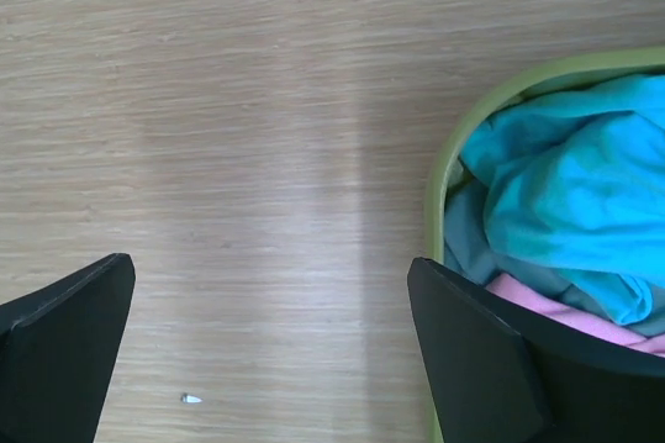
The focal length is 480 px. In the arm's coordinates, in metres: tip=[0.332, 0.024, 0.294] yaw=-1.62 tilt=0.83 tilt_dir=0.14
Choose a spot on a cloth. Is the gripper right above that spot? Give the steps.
Cloth: at (571, 164)
Going straight down, the gripper lands at: (337, 207)
Gap right in the picture ≈ 0.141 m
Gap up in the picture ≈ 0.034 m
Picture right, in the arm's axes = (cos(yaw), sin(yaw)) = (cos(-1.62), sin(-1.62)) = (-0.049, -0.999)
Picture up, in the arm's axes = (-sin(yaw), cos(yaw)) = (0.999, -0.049)
Move = gap right × picture right + gap up × picture up = 0.141 × (-0.049, -0.999) + 0.034 × (0.999, -0.049) = (0.027, -0.143) m
New position = tip + move = (0.332, 0.024) + (0.027, -0.143) = (0.359, -0.119) m
Length of the move = √(0.027² + (-0.143)²) = 0.146 m
Lined up (within 0.02 m)? 0.146 ≥ 0.02, so no
